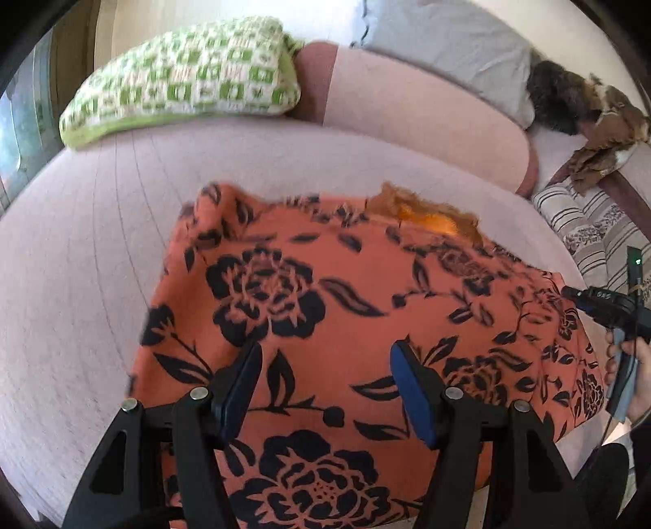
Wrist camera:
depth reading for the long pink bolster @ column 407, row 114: 49.6 cm.
